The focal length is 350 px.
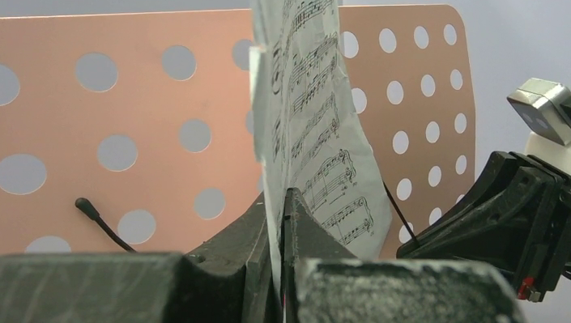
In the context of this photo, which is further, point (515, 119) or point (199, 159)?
point (515, 119)

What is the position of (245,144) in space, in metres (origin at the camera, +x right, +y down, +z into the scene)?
(-0.025, -0.011, 0.222)

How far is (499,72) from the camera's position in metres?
0.681

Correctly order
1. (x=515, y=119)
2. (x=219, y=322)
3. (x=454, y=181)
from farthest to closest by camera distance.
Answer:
(x=515, y=119), (x=454, y=181), (x=219, y=322)

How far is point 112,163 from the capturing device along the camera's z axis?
0.185m

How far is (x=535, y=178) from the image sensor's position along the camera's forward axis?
22.8 centimetres

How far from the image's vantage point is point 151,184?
195 millimetres

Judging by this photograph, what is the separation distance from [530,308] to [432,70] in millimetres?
743

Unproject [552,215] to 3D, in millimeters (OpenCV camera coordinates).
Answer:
(184, 37, 233)

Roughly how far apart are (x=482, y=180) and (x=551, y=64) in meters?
0.510

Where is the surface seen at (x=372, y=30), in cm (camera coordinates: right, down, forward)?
(6.9, -10.5, 27.4)

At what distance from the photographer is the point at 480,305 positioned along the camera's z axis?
3.0 centimetres

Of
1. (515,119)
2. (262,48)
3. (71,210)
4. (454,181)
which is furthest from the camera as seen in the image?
(515,119)

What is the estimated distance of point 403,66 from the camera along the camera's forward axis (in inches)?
11.61

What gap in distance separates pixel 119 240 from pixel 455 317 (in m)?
0.189

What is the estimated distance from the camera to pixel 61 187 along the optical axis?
17.4 cm

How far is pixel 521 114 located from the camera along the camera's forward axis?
0.855 ft

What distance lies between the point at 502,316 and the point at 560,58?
774 millimetres

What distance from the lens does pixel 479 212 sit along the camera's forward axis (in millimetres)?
261

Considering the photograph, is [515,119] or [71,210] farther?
[515,119]

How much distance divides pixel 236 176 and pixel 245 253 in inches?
5.59

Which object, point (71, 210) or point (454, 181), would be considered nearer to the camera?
point (71, 210)
